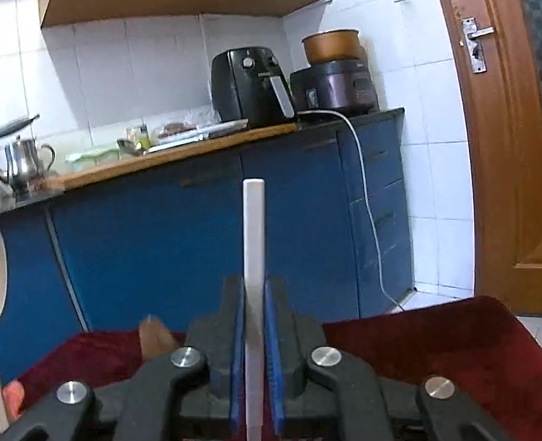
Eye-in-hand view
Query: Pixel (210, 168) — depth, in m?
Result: I'd estimate 0.827m.
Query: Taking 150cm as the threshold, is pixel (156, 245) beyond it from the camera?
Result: No
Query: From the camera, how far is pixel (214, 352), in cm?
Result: Pixel (214, 352) sits about 8.4cm away.
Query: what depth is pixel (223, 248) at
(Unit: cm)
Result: It's 87.2cm away.
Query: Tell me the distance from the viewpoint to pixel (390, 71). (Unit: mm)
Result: Maybe 1309mm.
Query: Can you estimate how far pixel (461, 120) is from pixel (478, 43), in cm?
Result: It's about 30.1cm.
